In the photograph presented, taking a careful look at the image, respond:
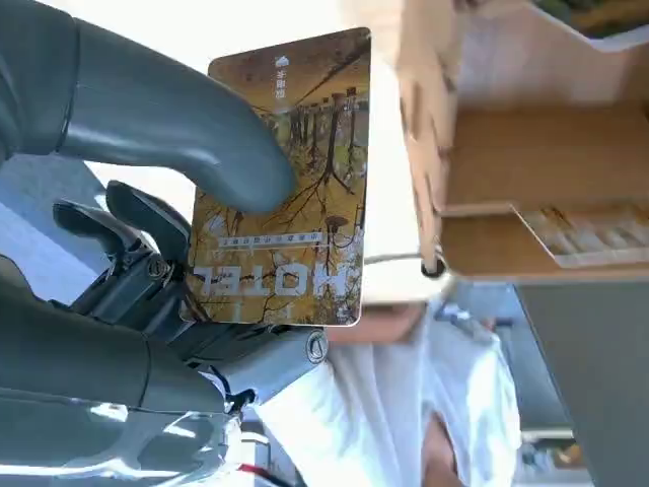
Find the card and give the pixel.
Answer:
(323, 162)

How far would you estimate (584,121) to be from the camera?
0.701 feet

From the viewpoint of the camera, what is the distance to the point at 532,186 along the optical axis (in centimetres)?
18.9

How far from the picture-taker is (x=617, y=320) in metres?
0.34

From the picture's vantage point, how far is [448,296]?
22.91 inches

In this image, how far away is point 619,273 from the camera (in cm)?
19.8

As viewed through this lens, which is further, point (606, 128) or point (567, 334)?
point (567, 334)

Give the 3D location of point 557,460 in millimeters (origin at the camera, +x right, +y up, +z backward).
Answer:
(1273, -1192, -2498)

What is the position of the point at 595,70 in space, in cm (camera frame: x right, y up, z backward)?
(12.3, 7.9, -20.9)

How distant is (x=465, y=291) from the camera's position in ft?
1.78

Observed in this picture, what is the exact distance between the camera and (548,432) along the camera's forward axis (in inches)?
92.00

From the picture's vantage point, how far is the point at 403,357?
0.63 metres

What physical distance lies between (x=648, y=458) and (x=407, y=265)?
0.879 ft

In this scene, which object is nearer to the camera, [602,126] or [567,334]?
[602,126]

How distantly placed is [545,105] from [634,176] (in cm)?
5.5

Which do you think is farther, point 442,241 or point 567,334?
point 567,334

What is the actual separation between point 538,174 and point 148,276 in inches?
6.44

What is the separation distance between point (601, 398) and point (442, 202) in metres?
0.21
